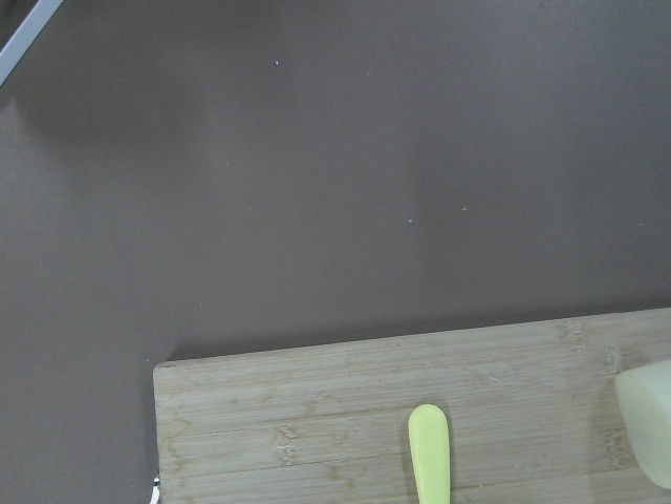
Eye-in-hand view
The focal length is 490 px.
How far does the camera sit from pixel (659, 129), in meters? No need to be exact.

0.32 meters from the camera.

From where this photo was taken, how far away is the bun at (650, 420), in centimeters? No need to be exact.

25 centimeters.

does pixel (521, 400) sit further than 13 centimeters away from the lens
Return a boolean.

true

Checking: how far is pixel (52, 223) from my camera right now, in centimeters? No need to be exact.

Estimated at 30 centimeters.

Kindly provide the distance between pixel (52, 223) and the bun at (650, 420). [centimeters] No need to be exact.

The distance is about 36 centimeters.

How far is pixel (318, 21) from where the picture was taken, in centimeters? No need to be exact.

I'd say 32 centimeters.

